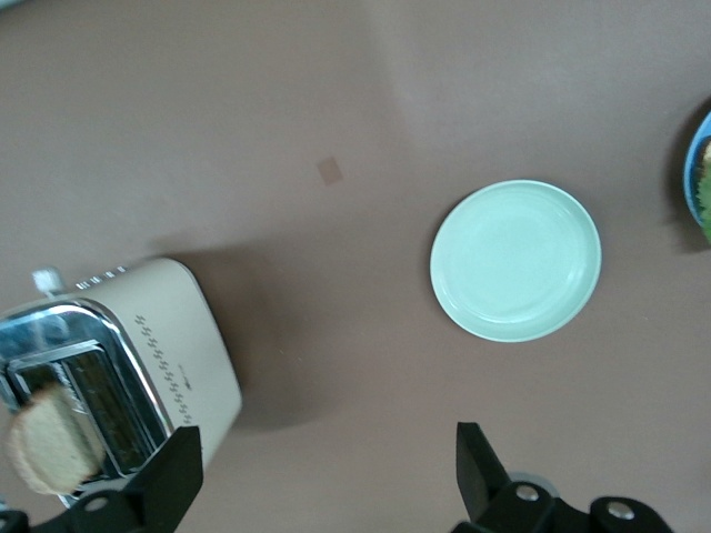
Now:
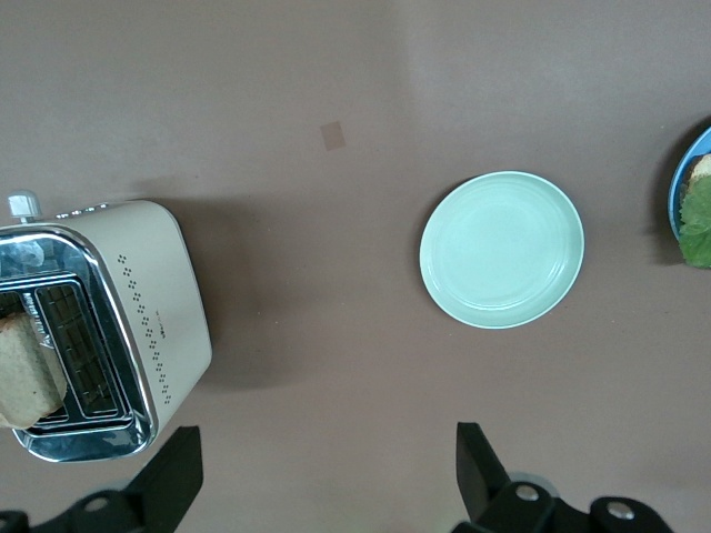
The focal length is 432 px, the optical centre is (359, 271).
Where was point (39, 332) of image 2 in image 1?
[71, 399]
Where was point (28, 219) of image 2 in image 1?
[53, 292]
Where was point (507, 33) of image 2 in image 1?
[487, 46]
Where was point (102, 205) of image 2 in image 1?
[121, 269]
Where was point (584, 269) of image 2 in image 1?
[605, 267]
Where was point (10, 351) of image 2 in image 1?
[47, 420]
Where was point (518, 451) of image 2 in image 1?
[565, 464]
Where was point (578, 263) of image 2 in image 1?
[596, 264]
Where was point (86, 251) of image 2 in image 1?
[104, 318]
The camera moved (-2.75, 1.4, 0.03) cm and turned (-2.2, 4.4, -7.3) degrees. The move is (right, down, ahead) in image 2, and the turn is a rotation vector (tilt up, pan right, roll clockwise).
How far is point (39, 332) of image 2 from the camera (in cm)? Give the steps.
Match in image 1: (71, 399)
Lens distortion: small
With the camera's turn undone = (71, 399) rotated by (2.2, -4.4, 7.3) degrees = (10, 347)
Parallax in x = 10 - 39 = -29 px
Pixels from centre = 10 - 359 = -349 px
Depth = (focal length * move right - pixels from centre * move ahead) / parallax = (432 * (-2.75) - (-349) * 0.03) / (-29) = (-1188 - (-10.47)) / (-29) = -1177.53 / (-29) = 40.6 cm
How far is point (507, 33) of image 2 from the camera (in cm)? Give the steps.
Match in image 1: (487, 46)
Lens distortion: small
With the camera's turn undone = (487, 46) rotated by (2.2, -4.4, 7.3) degrees = (482, 46)
Parallax in x = 482 - 507 = -25 px
Pixels from centre = 482 - 359 = 123 px
Depth = (focal length * move right - pixels from centre * move ahead) / parallax = (432 * (-2.75) - 123 * 0.03) / (-25) = (-1188 - 3.69) / (-25) = -1191.69 / (-25) = 47.7 cm
